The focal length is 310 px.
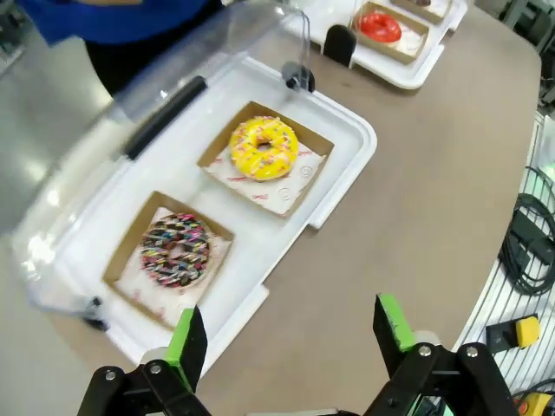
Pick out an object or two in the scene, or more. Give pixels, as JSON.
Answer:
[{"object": "blurred clear lid", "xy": [78, 174]}]

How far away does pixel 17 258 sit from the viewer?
0.219 meters

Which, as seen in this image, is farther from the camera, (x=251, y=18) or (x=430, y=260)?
(x=430, y=260)

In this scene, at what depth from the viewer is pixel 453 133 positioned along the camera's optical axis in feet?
1.520

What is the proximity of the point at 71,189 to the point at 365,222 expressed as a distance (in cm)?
35.0

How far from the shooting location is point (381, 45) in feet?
1.593

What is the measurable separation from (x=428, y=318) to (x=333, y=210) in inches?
7.83

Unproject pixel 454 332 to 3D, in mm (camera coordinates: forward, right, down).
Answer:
(363, 245, 165)

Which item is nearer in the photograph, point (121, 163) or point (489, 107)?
point (121, 163)

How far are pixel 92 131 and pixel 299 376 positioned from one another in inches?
13.93

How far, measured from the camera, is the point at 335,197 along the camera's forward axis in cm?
39.5

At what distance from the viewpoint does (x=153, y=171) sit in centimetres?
43.1

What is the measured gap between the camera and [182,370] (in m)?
0.098

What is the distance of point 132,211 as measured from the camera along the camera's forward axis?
411 mm

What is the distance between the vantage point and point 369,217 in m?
0.415

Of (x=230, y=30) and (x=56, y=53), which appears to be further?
(x=56, y=53)

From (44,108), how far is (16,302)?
4.191 feet

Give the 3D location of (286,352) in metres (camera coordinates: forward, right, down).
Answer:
(0.360, 0.012, 0.172)
